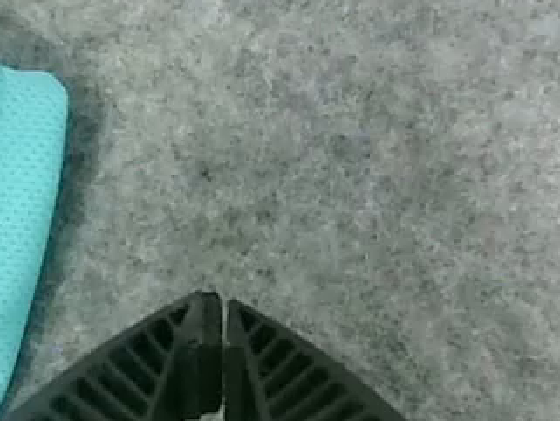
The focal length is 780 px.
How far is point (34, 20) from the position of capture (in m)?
0.147

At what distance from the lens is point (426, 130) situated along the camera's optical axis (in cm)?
14.0

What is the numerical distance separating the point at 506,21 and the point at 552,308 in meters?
0.051

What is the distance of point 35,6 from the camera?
5.79 inches

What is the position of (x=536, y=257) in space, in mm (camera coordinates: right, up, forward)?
(44, -8, 137)

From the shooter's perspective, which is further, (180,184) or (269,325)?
(180,184)

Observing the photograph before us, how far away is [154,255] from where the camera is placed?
0.464 ft

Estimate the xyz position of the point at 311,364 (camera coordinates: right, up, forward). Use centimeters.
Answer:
(0.4, -2.1, 11.0)

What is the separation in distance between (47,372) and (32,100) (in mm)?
48

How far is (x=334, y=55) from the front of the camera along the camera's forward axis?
14.2 cm

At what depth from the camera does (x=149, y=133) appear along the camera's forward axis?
143 mm

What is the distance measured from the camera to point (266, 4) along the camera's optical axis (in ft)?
0.472

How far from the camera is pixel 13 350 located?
136 millimetres

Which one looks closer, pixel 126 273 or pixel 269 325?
pixel 269 325

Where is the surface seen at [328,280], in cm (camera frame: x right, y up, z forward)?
(0.9, -1.2, 13.9)

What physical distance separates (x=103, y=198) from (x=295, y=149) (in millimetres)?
36

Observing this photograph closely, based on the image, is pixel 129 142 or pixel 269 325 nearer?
pixel 269 325

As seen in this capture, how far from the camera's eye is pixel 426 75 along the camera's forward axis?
141 millimetres

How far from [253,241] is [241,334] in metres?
0.027

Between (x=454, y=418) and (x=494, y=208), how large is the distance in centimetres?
3.7

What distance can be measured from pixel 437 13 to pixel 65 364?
9.2cm
